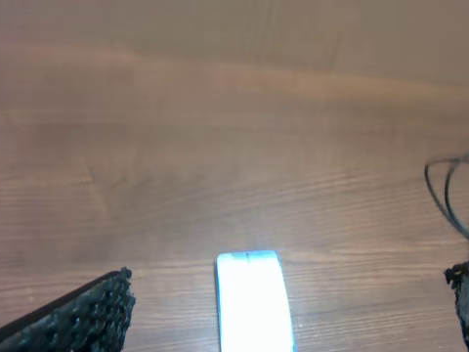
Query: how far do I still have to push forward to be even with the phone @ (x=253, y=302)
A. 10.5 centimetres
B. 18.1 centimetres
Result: B
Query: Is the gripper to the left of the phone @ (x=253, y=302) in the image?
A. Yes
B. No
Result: B
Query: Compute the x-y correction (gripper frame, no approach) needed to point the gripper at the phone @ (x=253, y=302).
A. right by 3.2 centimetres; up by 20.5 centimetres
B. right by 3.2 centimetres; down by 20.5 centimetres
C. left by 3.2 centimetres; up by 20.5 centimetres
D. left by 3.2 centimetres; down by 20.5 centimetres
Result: D
